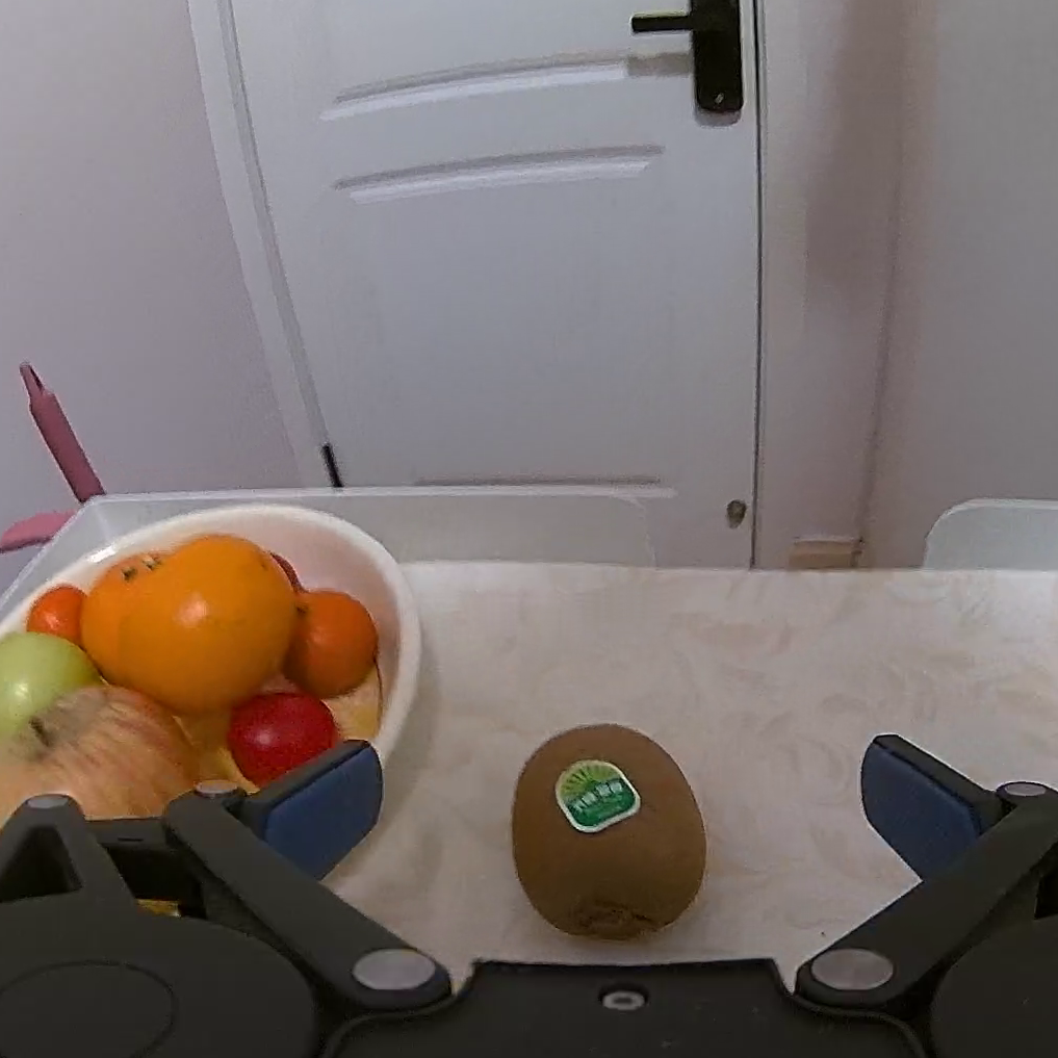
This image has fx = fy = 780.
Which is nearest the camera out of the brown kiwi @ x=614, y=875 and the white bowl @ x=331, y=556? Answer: The nearer one is the brown kiwi.
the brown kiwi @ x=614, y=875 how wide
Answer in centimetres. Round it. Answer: About 5 centimetres.
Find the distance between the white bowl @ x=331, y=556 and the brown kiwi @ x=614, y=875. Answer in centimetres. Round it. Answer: It's about 18 centimetres.
